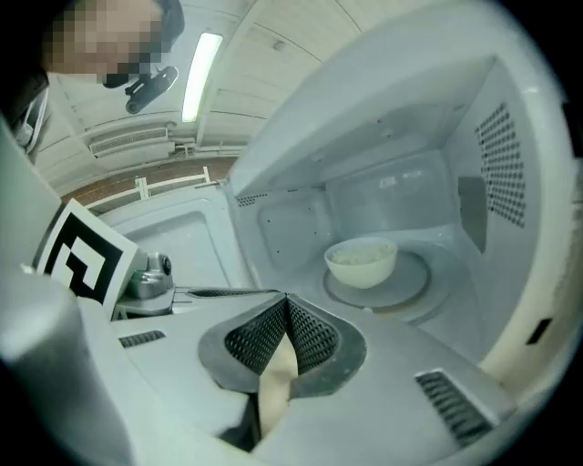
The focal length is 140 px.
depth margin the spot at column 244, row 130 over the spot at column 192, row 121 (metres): 1.20
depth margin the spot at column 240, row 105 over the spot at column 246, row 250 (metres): 1.58
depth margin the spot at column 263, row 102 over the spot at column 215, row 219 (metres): 1.70
